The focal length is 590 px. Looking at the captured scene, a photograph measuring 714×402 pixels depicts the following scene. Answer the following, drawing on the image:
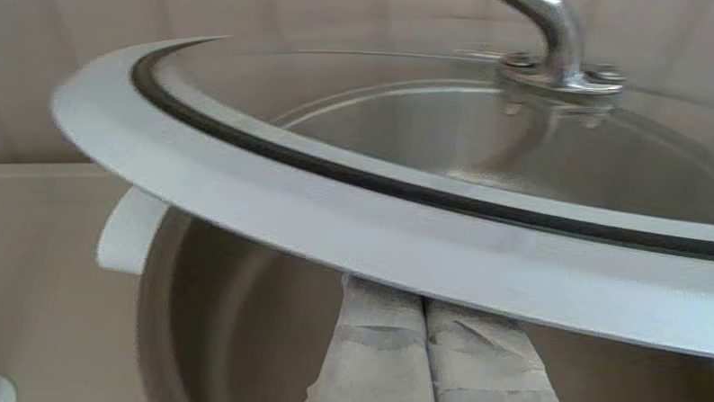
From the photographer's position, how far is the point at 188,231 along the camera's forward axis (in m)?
0.291

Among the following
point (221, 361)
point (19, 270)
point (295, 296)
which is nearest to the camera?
point (221, 361)

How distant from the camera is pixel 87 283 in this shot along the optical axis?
40.6 cm

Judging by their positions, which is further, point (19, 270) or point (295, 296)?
point (19, 270)

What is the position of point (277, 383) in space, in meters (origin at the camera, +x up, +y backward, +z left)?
(-0.104, -0.328, 0.045)

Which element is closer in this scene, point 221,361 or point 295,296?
point 221,361

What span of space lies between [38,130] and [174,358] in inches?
12.60

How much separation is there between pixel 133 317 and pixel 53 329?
0.167 feet

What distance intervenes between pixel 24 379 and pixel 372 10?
328 mm

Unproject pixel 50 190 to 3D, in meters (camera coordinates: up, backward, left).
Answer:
(0.008, -0.461, 0.238)

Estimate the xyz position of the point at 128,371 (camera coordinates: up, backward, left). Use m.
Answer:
(-0.105, -0.354, 0.140)

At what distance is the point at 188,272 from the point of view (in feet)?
0.950

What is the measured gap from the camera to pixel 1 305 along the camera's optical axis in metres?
0.393

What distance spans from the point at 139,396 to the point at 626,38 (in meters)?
0.423

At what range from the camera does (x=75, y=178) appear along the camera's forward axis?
459 mm

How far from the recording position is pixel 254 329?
34.1cm

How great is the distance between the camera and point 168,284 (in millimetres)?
264

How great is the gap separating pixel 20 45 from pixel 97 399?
0.257 metres

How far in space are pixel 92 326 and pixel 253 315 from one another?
11.7cm

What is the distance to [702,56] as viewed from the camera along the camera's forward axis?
455 millimetres

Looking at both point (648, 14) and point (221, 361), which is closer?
point (221, 361)

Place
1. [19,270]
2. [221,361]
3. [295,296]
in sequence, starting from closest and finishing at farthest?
[221,361] → [295,296] → [19,270]

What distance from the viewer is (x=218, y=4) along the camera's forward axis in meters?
0.411
